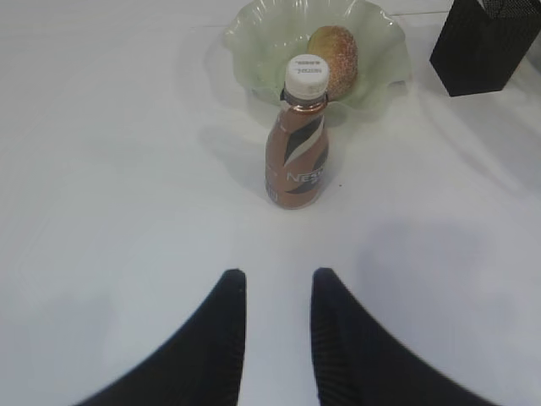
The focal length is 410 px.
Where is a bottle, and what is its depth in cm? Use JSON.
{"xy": [297, 143], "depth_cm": 34.5}
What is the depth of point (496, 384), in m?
0.342
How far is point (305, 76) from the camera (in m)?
0.301
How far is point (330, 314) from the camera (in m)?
0.091
